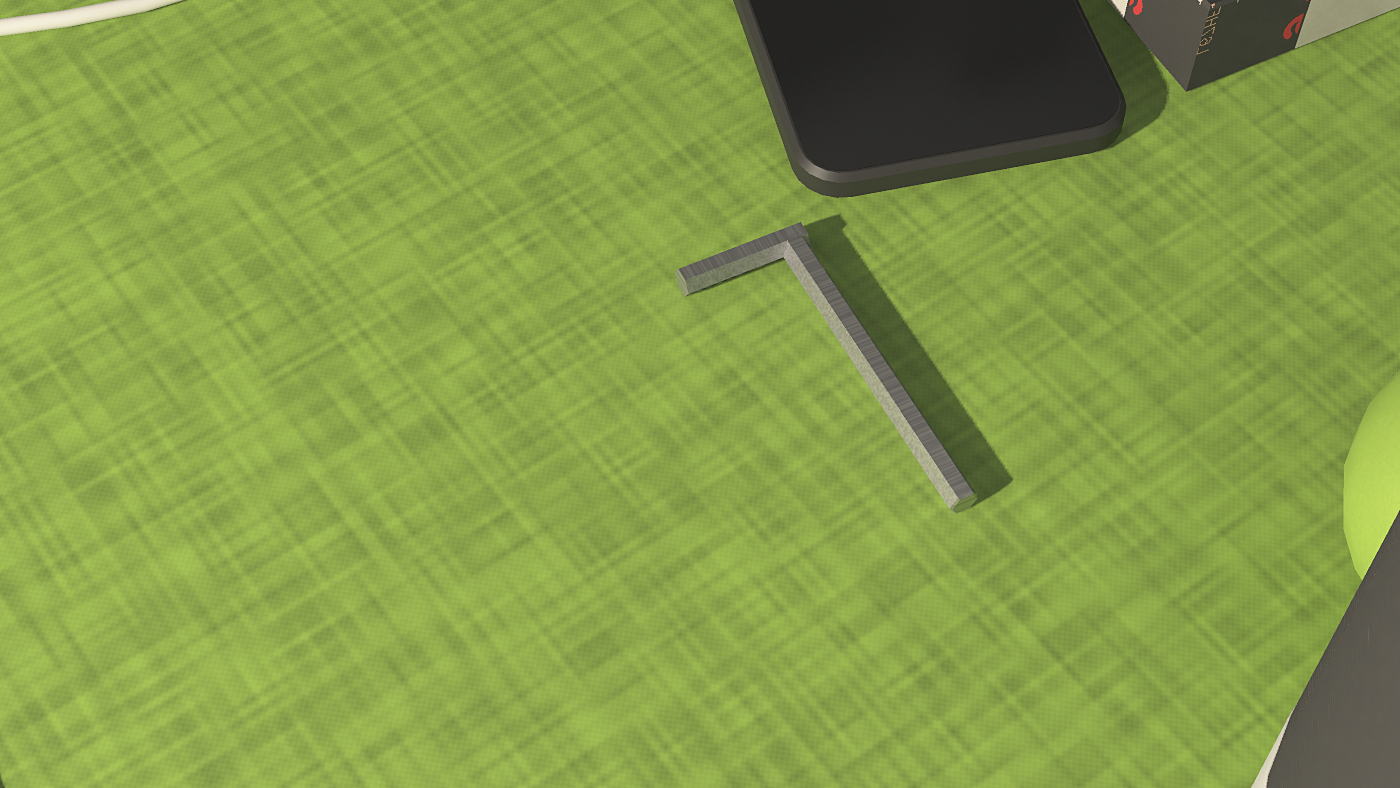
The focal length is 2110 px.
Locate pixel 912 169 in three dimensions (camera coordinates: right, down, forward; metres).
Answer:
(0.046, -0.048, 0.455)

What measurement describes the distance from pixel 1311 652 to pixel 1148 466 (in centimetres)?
4.9

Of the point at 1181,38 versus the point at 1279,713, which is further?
the point at 1181,38

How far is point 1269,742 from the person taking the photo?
1.266 feet

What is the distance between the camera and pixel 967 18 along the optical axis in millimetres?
479

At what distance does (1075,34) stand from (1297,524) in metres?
0.129

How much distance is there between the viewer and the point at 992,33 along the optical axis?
0.476 m

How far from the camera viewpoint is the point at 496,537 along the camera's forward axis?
410 mm

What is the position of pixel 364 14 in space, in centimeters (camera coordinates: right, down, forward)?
(-7.8, -8.8, 49.0)

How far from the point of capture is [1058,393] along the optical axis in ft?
1.410

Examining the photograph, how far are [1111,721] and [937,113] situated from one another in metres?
0.145

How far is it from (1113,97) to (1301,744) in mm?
287

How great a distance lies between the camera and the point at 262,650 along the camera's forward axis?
39.5cm

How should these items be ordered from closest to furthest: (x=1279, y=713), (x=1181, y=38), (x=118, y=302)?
(x=1279, y=713)
(x=118, y=302)
(x=1181, y=38)

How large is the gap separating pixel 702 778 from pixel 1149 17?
0.210 m

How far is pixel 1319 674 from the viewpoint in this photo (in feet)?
0.656

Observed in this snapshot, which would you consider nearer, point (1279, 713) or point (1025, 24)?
point (1279, 713)

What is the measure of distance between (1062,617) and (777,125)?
5.24 inches

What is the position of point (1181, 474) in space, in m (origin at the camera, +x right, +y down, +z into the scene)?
(0.096, 0.016, 0.419)

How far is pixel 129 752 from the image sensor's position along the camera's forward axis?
0.383 m

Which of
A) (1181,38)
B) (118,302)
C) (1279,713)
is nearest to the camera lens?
(1279,713)

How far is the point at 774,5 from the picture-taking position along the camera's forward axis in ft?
1.578
